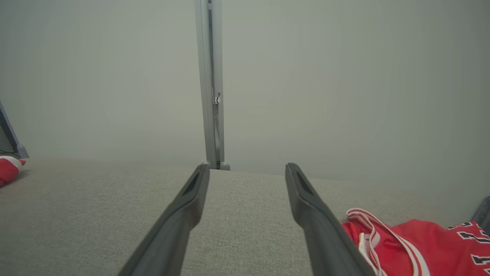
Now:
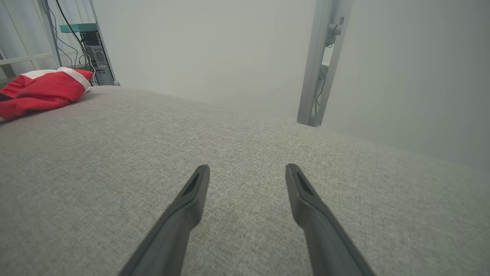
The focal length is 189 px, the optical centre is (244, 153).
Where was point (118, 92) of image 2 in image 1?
[44, 166]
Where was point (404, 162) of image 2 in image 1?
[242, 183]
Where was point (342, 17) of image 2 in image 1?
[218, 92]
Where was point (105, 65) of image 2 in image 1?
[0, 126]
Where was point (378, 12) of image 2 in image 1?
[238, 90]
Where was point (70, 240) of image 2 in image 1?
[66, 260]
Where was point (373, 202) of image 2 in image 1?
[216, 207]
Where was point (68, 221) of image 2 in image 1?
[59, 254]
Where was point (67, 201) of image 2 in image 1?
[52, 246]
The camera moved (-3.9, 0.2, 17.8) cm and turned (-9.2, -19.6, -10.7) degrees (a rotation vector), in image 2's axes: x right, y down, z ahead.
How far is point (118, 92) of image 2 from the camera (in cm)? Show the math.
Same point in image 1: (44, 166)
Lens distortion: too large to triangulate
Depth by eye ≈ 37.3 cm
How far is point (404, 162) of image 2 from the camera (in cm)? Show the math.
Same point in image 1: (242, 183)
Lens distortion: small
Corrected for the turn = (242, 183) rotated by (9.2, 19.6, 10.7) degrees = (305, 158)
Shift in x = 305 − 404 = -99 px
Pixels from centre = 305 − 244 = 61 px
Depth = (focal length × move right − pixels from centre × move ahead) ÷ shift = (189 × (-3.9) − 61 × 17.8) ÷ (-99) = (-737.1 − 1085.8) ÷ (-99) = -1822.9 ÷ (-99) = 18.4 cm
